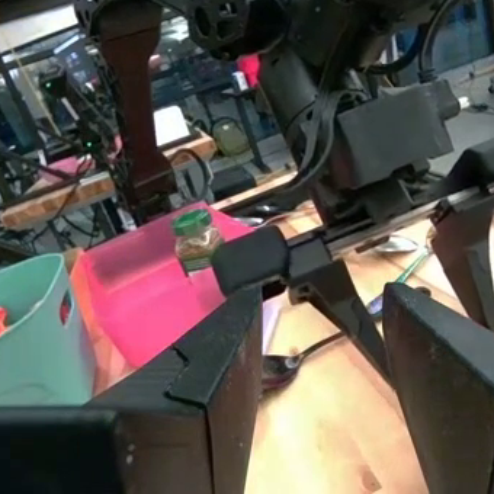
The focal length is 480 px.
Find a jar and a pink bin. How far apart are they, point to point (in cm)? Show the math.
Jar: pixel (199, 239), depth ~ 52.5 cm
Pink bin: pixel (119, 262), depth ~ 67.5 cm
Gap across the image ~ 14.6 cm
Depth gap = 67.5 - 52.5 = 15.0 cm
Distance = sqrt(gap across the image**2 + depth gap**2) = sqrt(14.6**2 + 15.0**2) = 20.9 cm
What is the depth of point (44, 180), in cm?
187.6
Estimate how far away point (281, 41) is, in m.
0.274
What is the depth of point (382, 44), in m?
0.237
